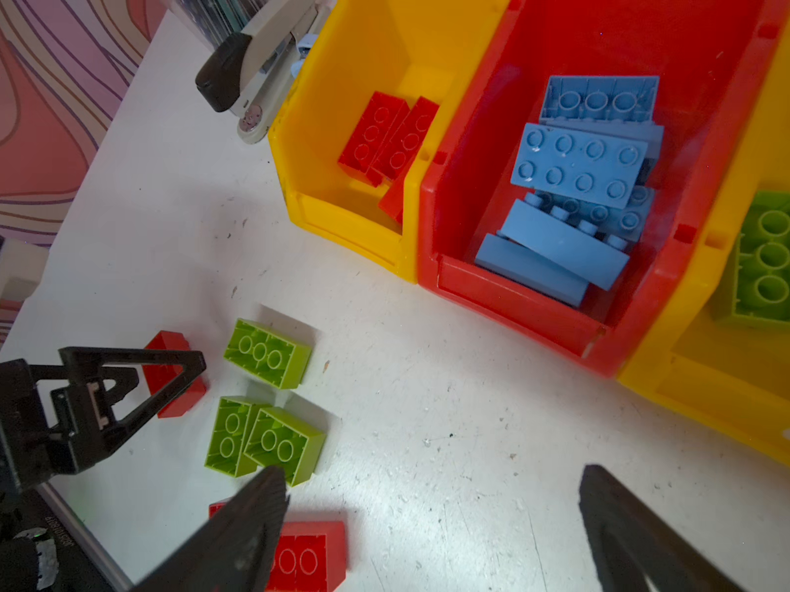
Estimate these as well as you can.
Q: How far must the jaws travel forward to reach the level of the yellow bin at 403,48 (inches)?
A: About 10.7 inches
Q: What planar nudge makes the fingers point straight at the yellow bin at 403,48 (inches)?
A: Left 0.7 inches / up 5.3 inches
Q: Is the TCP nearer the blue brick at 504,257 or the green brick at 267,354?
A: The blue brick
